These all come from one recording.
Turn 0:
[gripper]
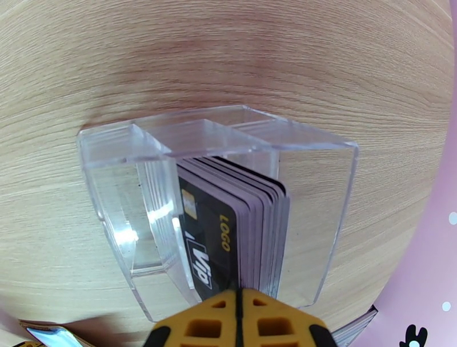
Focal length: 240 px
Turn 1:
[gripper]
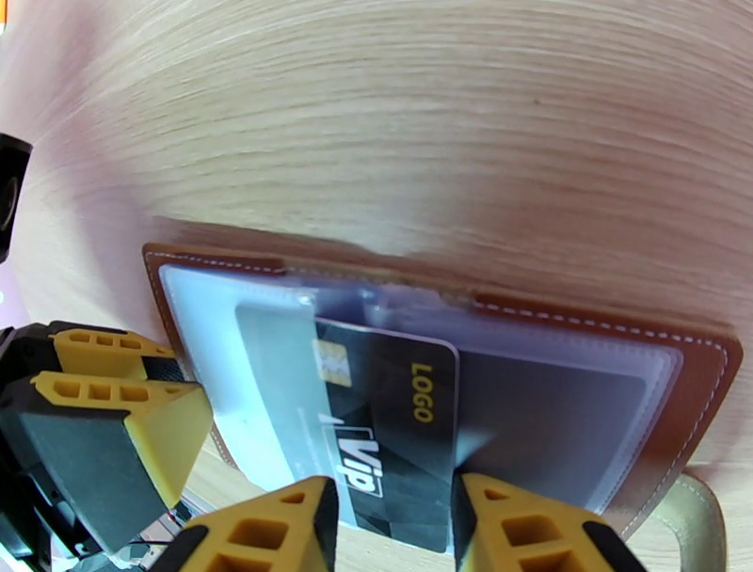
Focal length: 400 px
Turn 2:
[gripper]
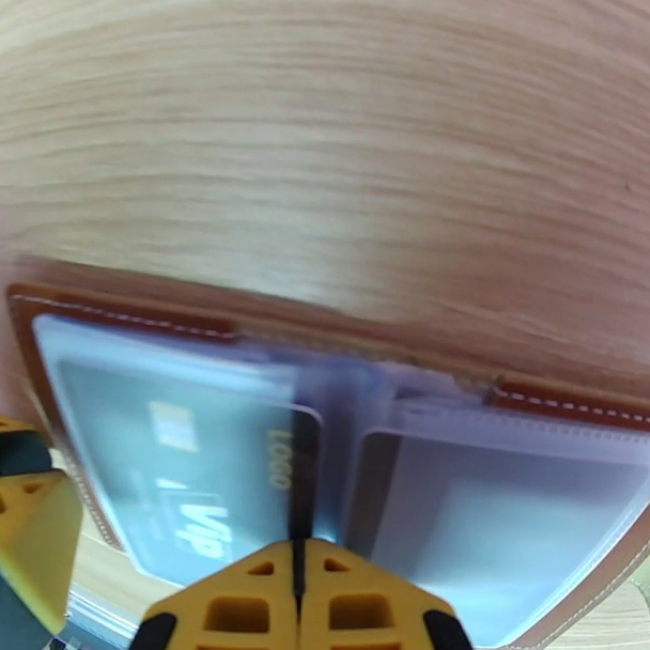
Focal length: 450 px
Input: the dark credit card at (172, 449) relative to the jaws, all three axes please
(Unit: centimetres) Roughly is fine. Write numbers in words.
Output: left three centimetres, then up two centimetres, then forward one centimetre
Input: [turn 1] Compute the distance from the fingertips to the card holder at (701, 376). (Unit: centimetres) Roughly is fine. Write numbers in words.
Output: eight centimetres
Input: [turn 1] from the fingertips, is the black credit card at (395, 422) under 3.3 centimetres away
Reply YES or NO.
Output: YES
